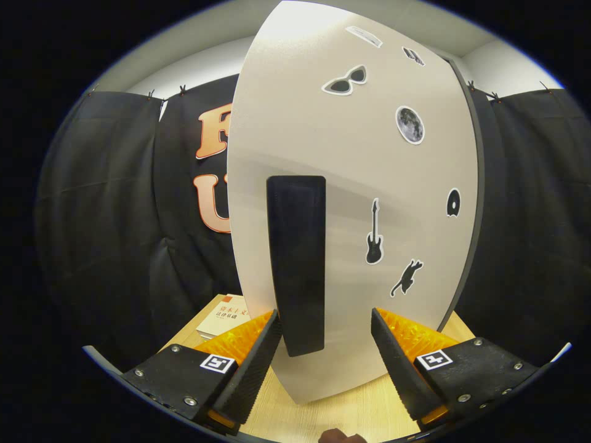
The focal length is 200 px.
Can you tell how far the spot at (x=229, y=105) is from the camera?
72.8 centimeters.
How far from the camera would you say the spot at (x=165, y=281) is?
78.4 centimeters.
If you stretched a string from the spot at (x=212, y=205) straight to the spot at (x=229, y=105), how long would it be?
51.9 centimeters.
The spot at (x=202, y=133) — depth?
75.8 centimeters.
how far the spot at (x=170, y=290) from the spot at (x=165, y=281)
5.4 centimeters.
Could you work out the distance between the spot at (x=202, y=133) and the spot at (x=161, y=229)?
53.1 centimeters.
